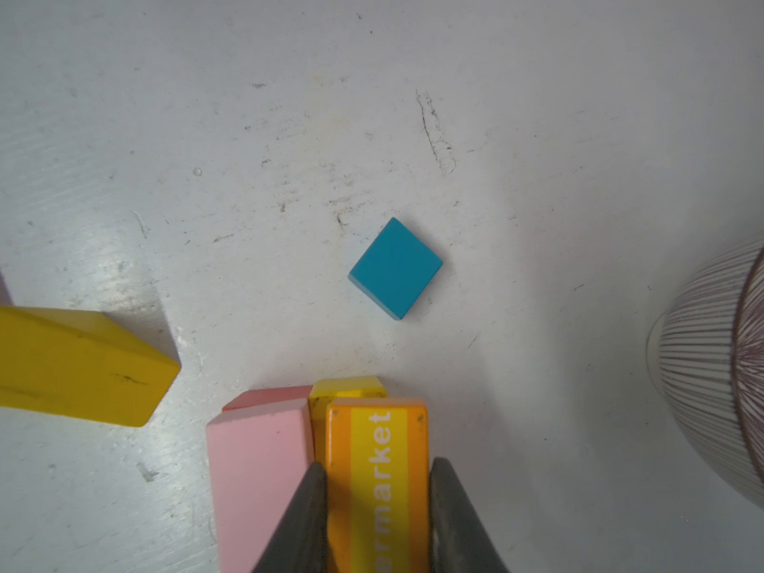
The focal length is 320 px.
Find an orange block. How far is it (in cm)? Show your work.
Pixel: (378, 528)
Endpoints: (327, 486), (428, 485)
Size in the image = sqrt((428 - 327)^2 + (486 - 485)^2) = 101 px
Physical size ≈ 2.5 cm
Depth = focal length * physical size / size in the image = 320 * 2.5 / 101 = 7.9 cm
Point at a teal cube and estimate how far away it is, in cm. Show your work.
Pixel: (397, 265)
Endpoints: (372, 299), (419, 240)
Size in the image = sqrt((419 - 372)^2 + (299 - 240)^2) = 75 px
Physical size ≈ 3.1 cm
Depth = focal length * physical size / size in the image = 320 * 3.1 / 75 = 13.2 cm
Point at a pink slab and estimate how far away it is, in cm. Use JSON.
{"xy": [260, 442], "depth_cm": 9.7}
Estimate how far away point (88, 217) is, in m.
0.136
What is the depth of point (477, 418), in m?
0.146
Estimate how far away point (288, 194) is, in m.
0.145
